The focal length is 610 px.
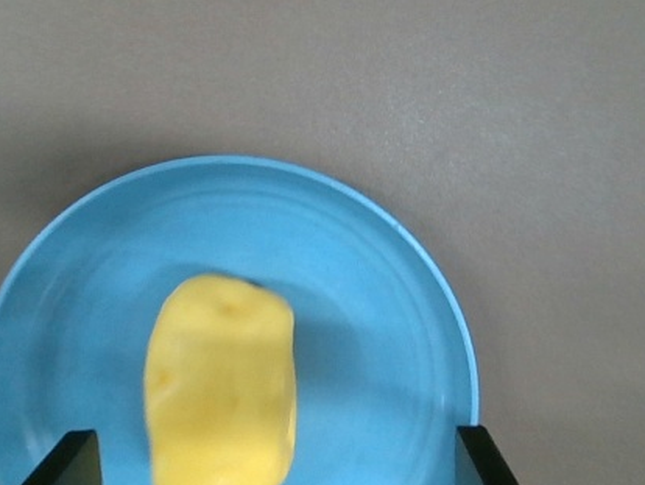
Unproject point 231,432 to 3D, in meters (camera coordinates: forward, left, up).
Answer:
(0.212, 0.032, -0.066)

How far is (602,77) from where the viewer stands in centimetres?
24.5

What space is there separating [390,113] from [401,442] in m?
0.136

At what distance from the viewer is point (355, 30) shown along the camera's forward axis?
0.790 feet

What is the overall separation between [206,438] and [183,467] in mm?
13

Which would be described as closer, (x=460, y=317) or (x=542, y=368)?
(x=460, y=317)

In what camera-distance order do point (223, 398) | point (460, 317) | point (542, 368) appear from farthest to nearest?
1. point (542, 368)
2. point (460, 317)
3. point (223, 398)

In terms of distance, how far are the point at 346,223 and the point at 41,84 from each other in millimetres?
136

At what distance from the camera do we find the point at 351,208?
235 millimetres

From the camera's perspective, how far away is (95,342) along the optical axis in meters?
0.248

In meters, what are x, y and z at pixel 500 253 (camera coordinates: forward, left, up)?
(0.253, -0.075, -0.004)

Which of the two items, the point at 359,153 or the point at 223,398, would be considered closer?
the point at 223,398

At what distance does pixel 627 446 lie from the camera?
0.266 meters

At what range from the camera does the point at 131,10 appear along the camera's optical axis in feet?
0.782

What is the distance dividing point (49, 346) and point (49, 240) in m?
0.046

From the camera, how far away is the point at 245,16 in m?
0.239

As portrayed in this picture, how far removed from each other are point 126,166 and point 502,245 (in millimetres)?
159

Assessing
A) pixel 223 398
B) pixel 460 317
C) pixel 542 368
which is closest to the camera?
pixel 223 398

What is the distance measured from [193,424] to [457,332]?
10.5 centimetres

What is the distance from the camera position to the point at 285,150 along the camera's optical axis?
24.7 centimetres

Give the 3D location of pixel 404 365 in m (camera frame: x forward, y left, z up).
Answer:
(0.250, -0.034, -0.050)

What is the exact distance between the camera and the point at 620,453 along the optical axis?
0.266m
